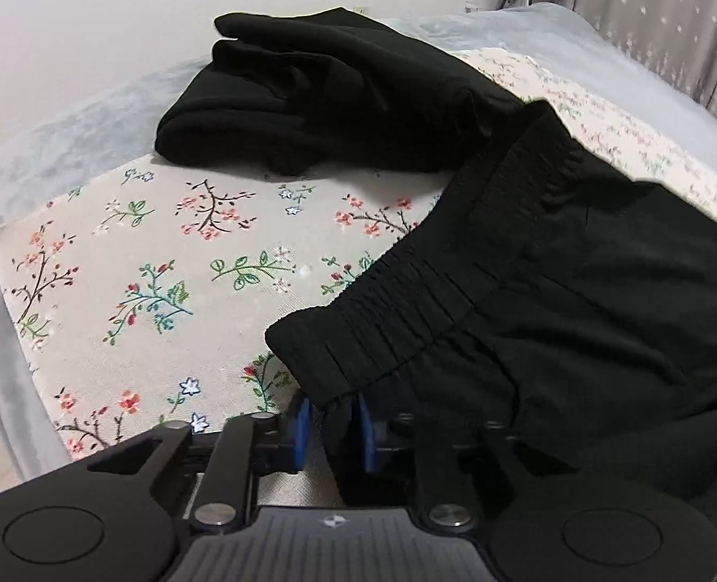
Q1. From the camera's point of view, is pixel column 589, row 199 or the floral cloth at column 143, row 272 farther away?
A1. I think pixel column 589, row 199.

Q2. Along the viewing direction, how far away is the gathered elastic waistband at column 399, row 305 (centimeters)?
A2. Looks like 17.7 cm.

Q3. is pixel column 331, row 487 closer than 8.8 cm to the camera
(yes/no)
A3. No.

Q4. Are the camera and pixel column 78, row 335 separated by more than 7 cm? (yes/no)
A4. Yes.

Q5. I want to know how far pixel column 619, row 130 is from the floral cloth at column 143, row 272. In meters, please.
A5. It's about 0.556 m.

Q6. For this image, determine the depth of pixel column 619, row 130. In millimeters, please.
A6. Approximately 421 mm.

